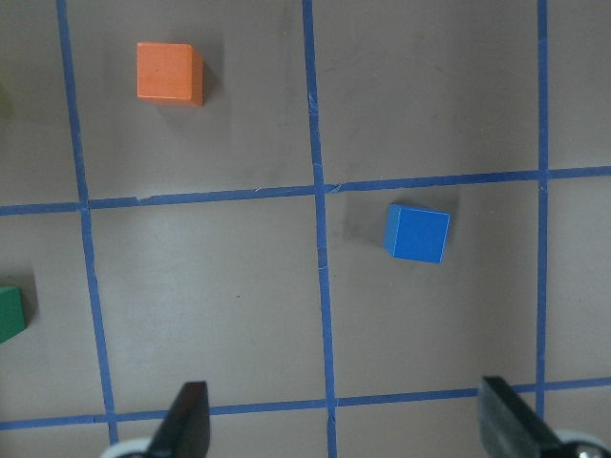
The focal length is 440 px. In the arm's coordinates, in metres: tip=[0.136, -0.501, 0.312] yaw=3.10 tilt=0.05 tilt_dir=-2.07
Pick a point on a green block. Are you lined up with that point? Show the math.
Green block: pixel (11, 310)
Going straight down, the gripper lands at: (313, 263)
Offset right in the image ≈ -0.310 m
Offset up in the image ≈ -0.039 m
Image right, in the arm's axes = (cos(yaw), sin(yaw)) = (cos(3.10), sin(3.10)) = (-0.999, 0.042)
Image up, in the arm's axes = (-sin(yaw), cos(yaw)) = (-0.042, -0.999)
Move = offset right × image right + offset up × image up = -0.310 × (-0.999, 0.042) + (-0.039) × (-0.042, -0.999) = (0.311, 0.026) m
Goal = tip + move = (0.136, -0.501) + (0.311, 0.026) = (0.447, -0.475) m
Length of the move = √(0.311² + 0.026²) = 0.312 m
Lined up (within 0.02 m)? 0.312 ≥ 0.02, so no
